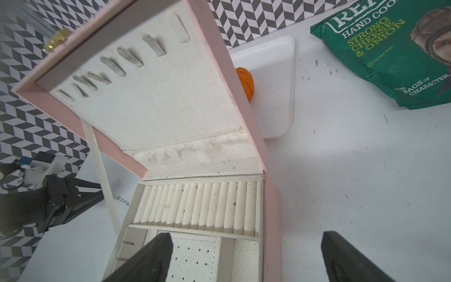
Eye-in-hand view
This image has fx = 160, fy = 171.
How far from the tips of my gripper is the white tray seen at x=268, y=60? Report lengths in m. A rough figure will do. Estimated at 0.39 metres.
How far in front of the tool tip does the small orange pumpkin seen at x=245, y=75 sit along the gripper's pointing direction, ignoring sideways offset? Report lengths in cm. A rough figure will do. Roughly 28 centimetres.
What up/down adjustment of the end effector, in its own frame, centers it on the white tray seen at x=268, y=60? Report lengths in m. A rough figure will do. You'd move 0.09 metres up.
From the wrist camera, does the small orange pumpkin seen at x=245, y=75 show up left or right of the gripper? Easy: right.
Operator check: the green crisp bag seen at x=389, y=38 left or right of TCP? right
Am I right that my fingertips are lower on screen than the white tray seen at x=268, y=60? Yes.
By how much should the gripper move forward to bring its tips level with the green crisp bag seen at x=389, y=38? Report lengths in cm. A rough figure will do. Looks like 24 centimetres.
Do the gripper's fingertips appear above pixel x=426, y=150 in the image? No.
